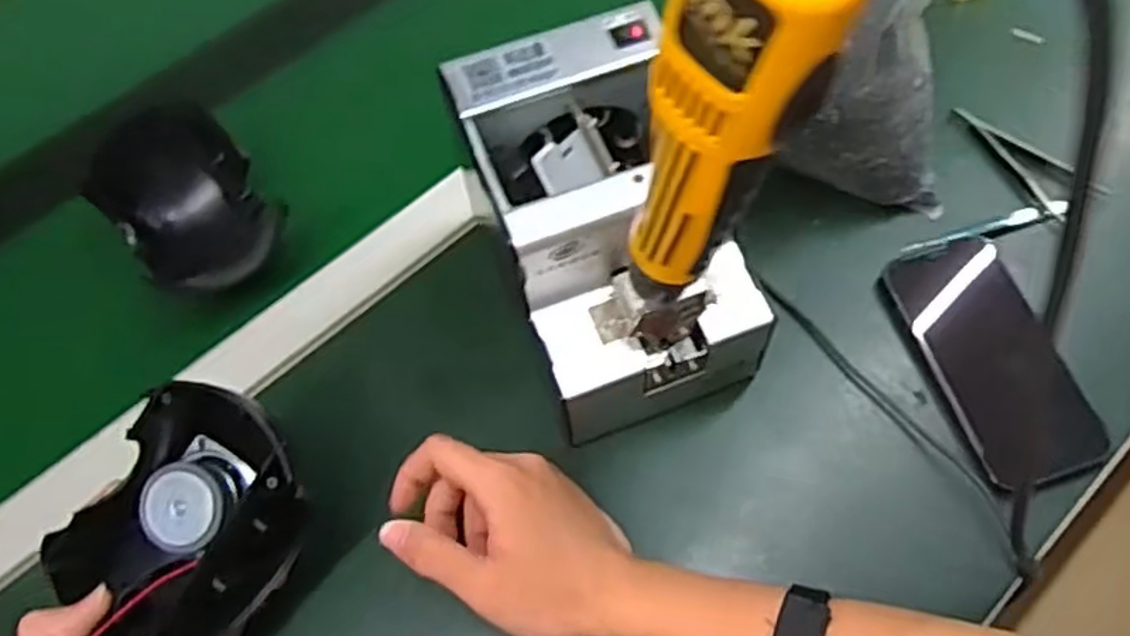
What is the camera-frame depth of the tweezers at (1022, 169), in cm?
60.0
